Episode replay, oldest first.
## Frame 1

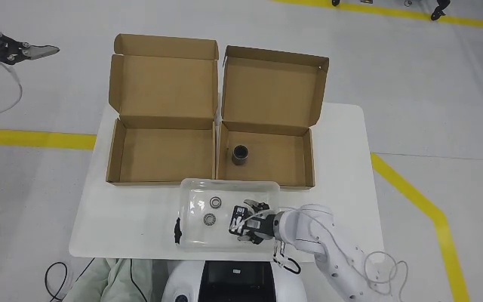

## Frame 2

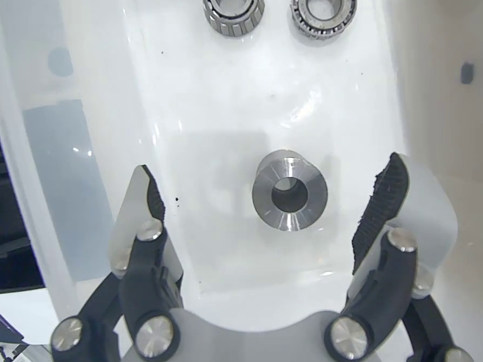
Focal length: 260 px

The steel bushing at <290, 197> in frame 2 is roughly 4.0 cm across.
